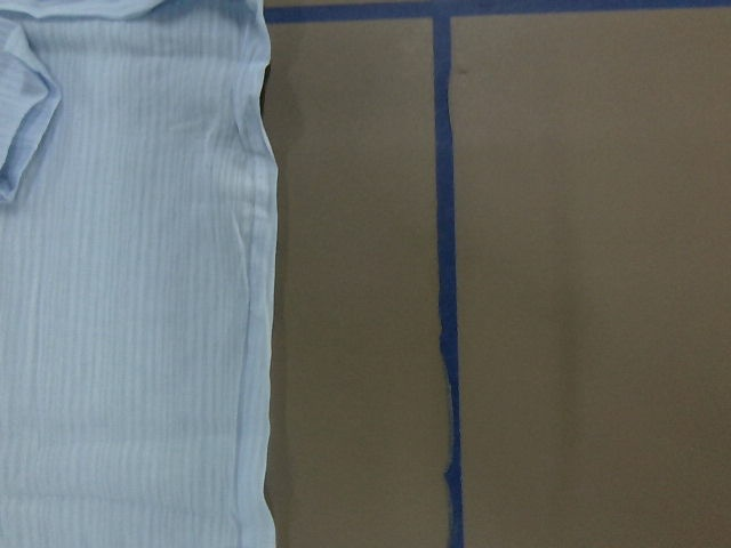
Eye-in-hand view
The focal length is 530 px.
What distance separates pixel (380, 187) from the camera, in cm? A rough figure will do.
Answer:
Close to 29 cm.
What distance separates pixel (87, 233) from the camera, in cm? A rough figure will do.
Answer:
Close to 29 cm.
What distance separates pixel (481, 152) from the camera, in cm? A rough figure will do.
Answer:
Close to 29 cm.
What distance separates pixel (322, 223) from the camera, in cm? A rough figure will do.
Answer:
Close to 29 cm.
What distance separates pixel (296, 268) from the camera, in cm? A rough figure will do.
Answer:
Close to 29 cm.
